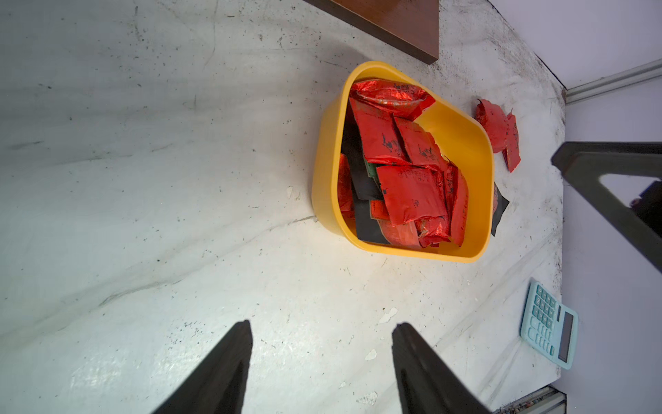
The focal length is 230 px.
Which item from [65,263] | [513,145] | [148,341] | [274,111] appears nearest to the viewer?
[65,263]

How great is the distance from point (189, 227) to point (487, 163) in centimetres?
35.4

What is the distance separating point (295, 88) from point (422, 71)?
0.216 meters

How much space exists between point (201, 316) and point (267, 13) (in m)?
0.270

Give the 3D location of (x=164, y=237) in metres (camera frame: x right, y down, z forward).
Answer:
(-0.126, 0.025, 0.184)

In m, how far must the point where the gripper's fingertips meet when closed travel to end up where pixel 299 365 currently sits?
0.175

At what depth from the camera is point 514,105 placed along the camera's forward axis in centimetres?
48.7

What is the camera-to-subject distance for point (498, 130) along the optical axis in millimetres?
394

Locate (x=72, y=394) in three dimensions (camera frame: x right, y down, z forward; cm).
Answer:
(-17.0, 12.0, 15.5)

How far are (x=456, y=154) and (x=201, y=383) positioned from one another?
371 millimetres

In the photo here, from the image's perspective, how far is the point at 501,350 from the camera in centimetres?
43.2

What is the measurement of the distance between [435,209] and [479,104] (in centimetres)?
26.0

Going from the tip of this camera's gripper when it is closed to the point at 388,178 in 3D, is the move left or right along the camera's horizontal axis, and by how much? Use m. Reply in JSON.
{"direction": "right", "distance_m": 0.060}

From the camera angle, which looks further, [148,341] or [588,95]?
[588,95]

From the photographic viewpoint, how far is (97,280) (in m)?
0.164

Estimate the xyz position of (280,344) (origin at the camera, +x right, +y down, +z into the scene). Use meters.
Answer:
(-0.044, 0.127, 0.226)

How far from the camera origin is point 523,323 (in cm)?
46.9

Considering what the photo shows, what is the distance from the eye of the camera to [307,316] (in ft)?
0.789

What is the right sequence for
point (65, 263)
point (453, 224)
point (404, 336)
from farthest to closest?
point (453, 224)
point (65, 263)
point (404, 336)

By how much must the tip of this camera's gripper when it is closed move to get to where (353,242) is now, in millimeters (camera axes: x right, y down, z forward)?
(23, -21, 97)

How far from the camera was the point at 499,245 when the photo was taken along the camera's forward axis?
44.1 cm

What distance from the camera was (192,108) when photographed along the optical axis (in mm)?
195

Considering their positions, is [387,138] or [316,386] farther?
[316,386]

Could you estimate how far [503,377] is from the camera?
434mm

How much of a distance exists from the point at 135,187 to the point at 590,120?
0.967m

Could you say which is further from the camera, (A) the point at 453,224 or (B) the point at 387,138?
(A) the point at 453,224

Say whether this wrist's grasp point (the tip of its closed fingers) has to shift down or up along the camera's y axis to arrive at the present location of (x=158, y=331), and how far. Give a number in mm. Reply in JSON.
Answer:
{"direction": "down", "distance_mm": 41}
